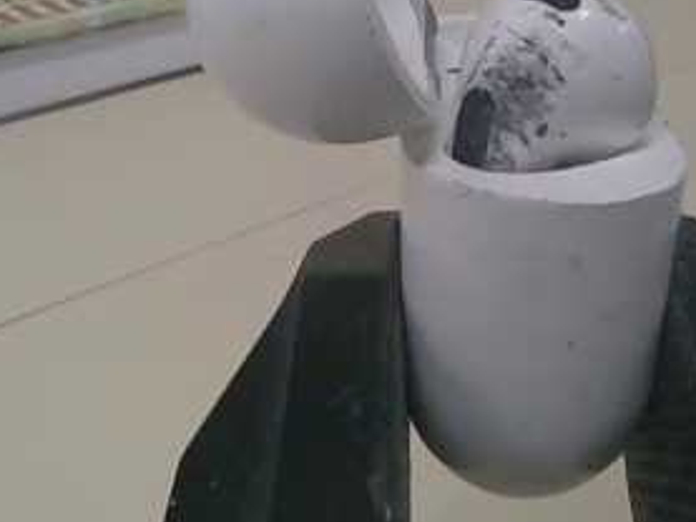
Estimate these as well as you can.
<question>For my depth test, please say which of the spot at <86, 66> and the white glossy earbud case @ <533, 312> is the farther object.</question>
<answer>Farther: the spot at <86, 66></answer>
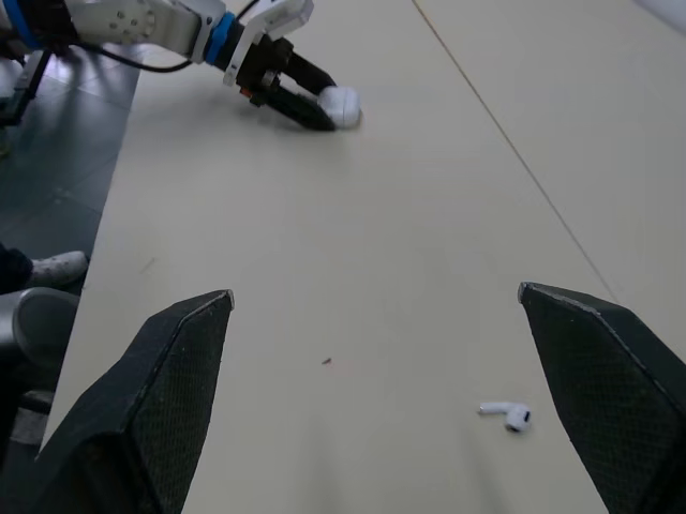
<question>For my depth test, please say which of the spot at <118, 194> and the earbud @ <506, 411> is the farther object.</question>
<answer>Farther: the spot at <118, 194></answer>
